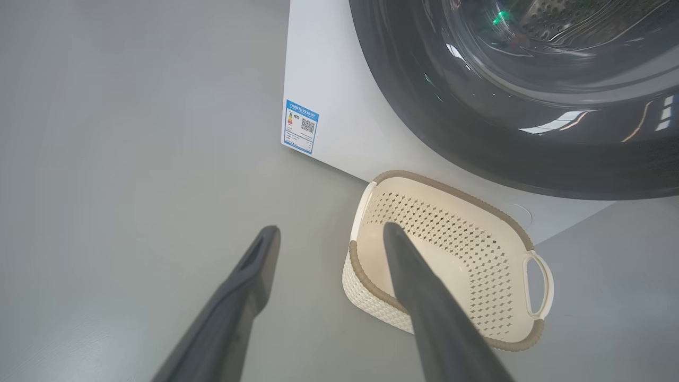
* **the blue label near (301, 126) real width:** 64 millimetres
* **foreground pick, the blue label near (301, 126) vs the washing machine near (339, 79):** The washing machine
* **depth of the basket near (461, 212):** 439 millimetres
